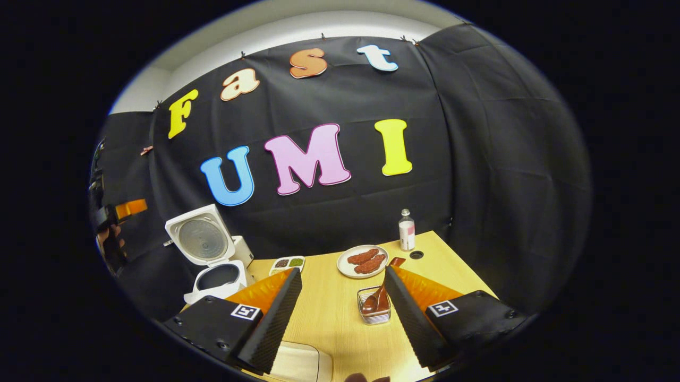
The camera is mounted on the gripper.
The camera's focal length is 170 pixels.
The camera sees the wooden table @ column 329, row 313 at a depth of 0.398 m.
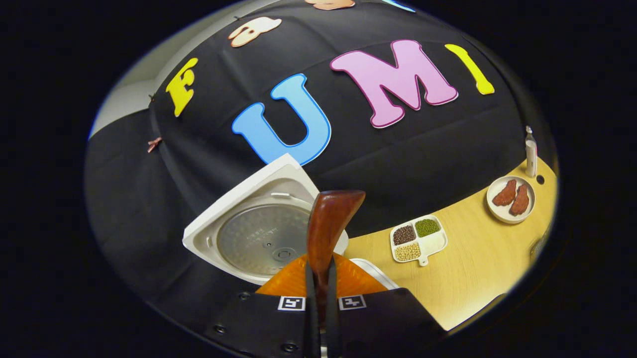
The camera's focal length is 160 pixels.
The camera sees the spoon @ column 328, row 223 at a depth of 0.096 m.
